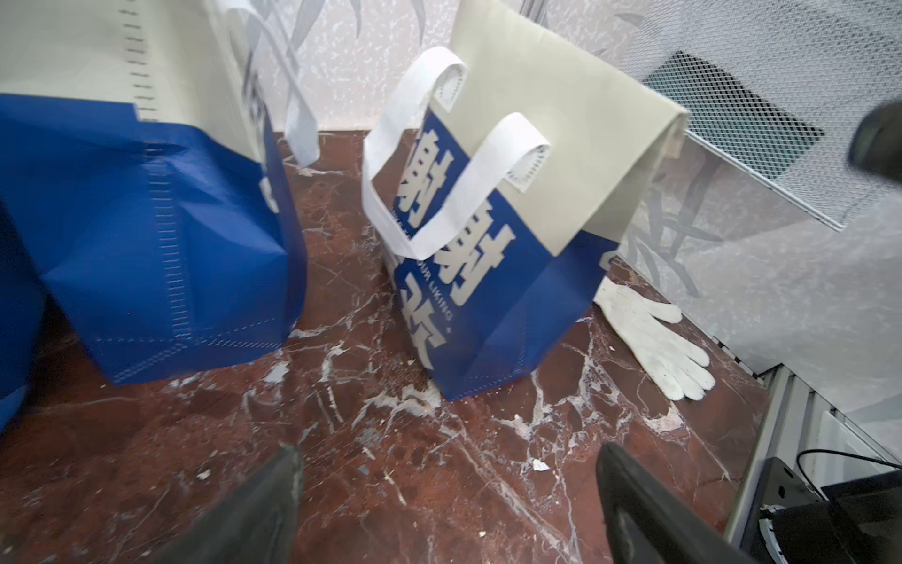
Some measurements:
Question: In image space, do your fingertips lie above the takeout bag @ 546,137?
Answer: no

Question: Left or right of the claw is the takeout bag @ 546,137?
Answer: right

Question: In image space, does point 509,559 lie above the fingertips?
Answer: no

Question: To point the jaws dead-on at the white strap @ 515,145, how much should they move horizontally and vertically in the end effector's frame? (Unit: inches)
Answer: right 1.4, then up 2.8

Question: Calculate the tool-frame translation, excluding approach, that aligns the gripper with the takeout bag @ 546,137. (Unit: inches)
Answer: right 2.1, then up 3.0

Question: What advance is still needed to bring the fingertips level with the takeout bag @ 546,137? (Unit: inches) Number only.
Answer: 4.9

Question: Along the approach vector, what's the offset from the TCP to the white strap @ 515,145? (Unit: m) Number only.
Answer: 0.123

